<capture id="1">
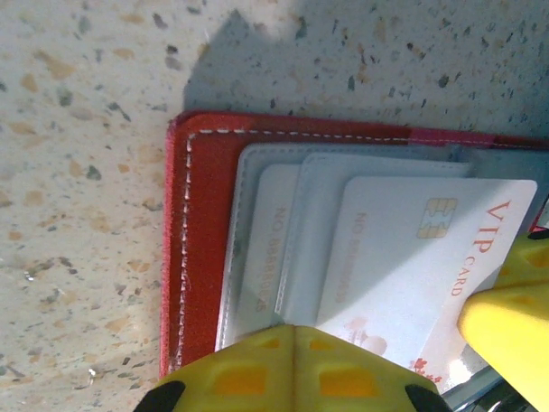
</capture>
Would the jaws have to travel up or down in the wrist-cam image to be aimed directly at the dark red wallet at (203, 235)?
up

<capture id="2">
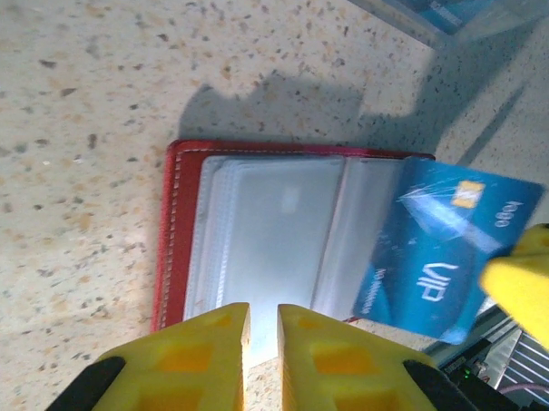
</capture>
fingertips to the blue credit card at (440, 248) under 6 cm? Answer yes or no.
No.

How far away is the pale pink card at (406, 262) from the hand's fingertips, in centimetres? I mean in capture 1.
3.7

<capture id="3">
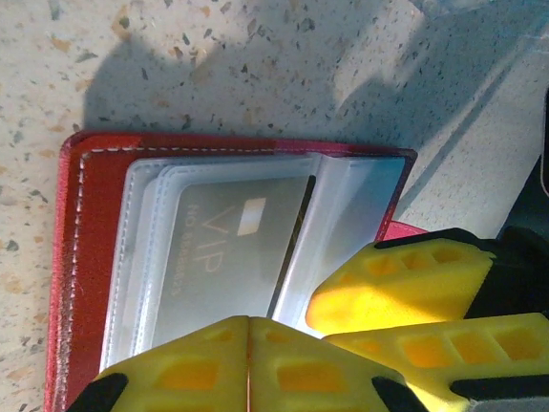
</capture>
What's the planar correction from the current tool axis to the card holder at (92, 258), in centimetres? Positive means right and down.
[-3.2, -2.7]

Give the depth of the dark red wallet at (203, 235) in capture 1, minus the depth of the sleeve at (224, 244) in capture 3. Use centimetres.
-3.1

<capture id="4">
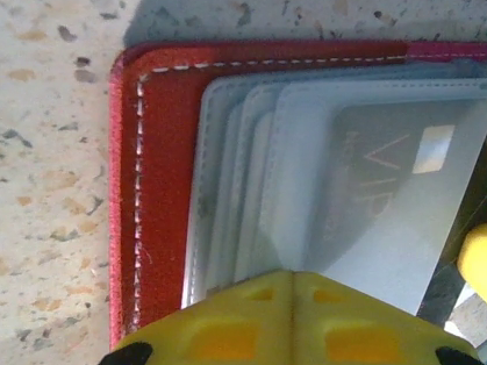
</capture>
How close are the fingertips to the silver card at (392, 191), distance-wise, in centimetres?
3.1

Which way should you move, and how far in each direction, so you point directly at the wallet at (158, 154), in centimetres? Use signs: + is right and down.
[-2.0, -3.9]

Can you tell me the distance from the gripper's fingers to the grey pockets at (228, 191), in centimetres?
3.2

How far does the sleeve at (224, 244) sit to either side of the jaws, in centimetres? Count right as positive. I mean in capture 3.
-0.7

